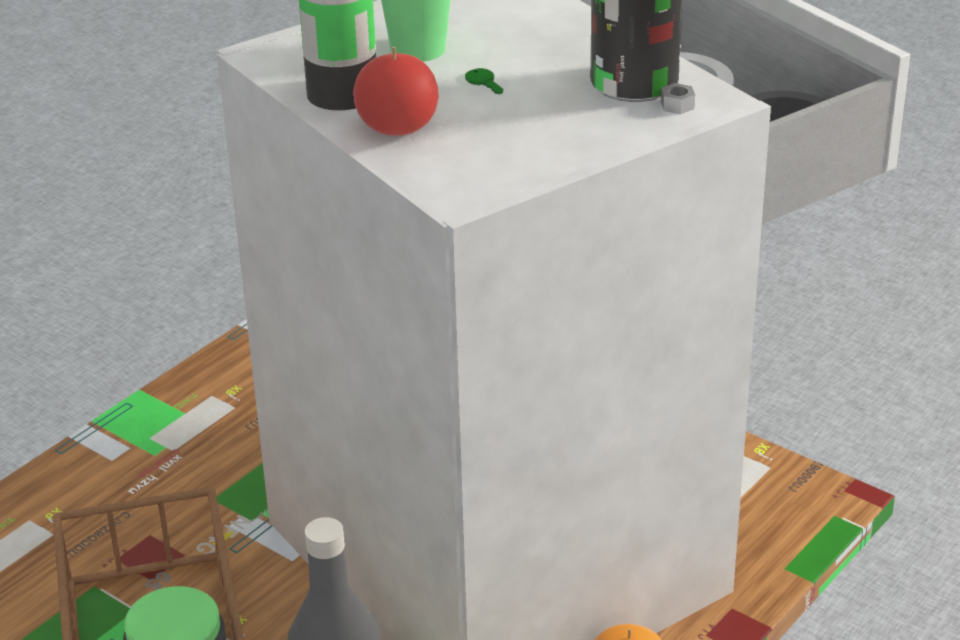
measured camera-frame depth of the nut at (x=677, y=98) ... 4.9 ft.
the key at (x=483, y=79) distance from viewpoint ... 5.1 ft.
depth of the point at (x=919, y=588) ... 10.0 ft.
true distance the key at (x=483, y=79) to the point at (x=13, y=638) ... 2.4 ft.
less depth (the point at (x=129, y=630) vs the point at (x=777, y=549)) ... The point at (x=129, y=630).
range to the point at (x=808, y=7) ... 5.6 ft.
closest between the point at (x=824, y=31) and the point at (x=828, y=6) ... The point at (x=824, y=31).
